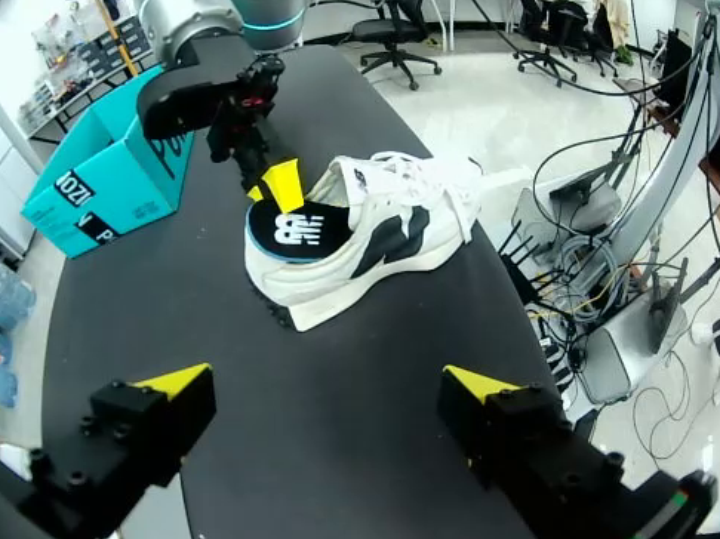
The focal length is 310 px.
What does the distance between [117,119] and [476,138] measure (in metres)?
1.726

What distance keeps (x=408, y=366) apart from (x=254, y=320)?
0.170 meters

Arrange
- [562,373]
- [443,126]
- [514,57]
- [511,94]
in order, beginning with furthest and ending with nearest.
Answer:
[514,57] > [511,94] > [443,126] > [562,373]

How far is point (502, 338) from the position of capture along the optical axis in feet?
0.954

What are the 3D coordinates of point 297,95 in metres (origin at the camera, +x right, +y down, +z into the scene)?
(-0.126, -0.375, 0.588)

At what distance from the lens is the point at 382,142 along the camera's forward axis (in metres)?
0.465

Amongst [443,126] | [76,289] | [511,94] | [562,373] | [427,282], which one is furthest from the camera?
[511,94]

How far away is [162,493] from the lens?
0.708 ft

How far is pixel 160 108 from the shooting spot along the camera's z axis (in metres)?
0.175

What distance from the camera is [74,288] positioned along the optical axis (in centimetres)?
37.5

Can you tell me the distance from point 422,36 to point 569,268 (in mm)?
1891

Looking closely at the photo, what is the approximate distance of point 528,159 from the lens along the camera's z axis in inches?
59.21

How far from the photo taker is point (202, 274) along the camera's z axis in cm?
36.3

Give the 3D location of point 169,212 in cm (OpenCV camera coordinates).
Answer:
(-30.0, -9.1, 42.5)

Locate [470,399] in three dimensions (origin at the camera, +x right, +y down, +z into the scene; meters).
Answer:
(0.035, 0.040, 0.087)

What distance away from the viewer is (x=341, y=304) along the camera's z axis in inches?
12.39

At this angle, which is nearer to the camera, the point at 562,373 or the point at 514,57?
the point at 562,373

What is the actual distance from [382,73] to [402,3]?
684 mm

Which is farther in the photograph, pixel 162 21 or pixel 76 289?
pixel 76 289

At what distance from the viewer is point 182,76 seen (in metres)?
0.175

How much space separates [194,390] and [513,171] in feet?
5.642

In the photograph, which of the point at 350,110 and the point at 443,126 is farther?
the point at 443,126

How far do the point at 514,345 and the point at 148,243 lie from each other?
1.685 feet
